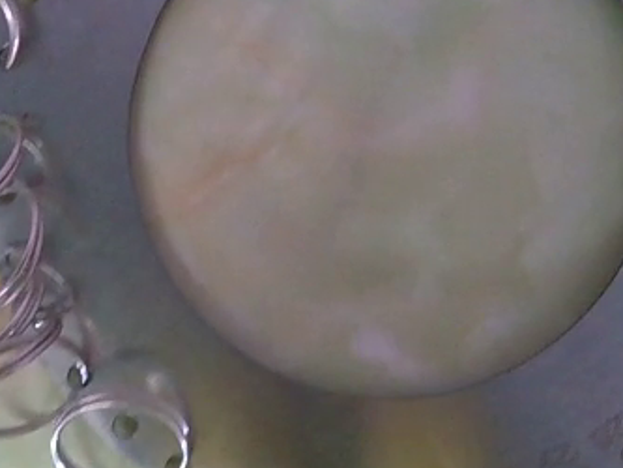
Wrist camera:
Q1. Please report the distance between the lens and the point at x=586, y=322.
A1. 12.4cm

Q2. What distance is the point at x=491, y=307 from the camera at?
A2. 12.4cm

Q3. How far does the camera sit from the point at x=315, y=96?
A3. 12.5cm

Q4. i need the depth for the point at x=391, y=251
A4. 12.5cm

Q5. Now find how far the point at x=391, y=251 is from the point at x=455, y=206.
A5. 1.3cm

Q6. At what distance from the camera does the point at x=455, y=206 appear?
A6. 12.4cm

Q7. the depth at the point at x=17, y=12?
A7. 12.5cm

